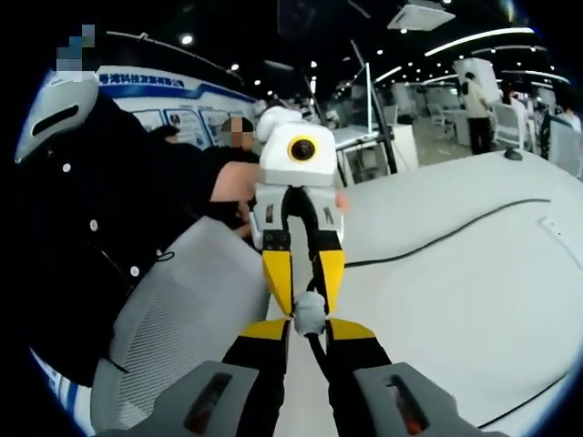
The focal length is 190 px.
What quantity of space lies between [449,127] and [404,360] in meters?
4.867

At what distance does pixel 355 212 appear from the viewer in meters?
0.463

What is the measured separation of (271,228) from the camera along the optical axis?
0.505 ft

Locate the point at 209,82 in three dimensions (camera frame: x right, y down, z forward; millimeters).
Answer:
(-1361, -2179, 2081)

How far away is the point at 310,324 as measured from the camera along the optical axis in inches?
4.12

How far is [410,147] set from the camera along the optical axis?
5.268 feet

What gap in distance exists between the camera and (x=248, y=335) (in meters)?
0.085

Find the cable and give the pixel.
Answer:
(318, 349)

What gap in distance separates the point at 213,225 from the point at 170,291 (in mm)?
166

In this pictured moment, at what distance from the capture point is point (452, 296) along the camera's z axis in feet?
0.597

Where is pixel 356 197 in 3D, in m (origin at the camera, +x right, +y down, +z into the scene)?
(0.165, -0.085, 0.537)

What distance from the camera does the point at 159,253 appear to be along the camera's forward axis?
25.7cm

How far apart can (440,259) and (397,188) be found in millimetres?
307

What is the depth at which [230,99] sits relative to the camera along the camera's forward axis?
8.423 ft

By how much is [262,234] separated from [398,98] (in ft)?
18.046

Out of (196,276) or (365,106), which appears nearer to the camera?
(196,276)

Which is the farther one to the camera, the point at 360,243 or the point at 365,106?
the point at 365,106
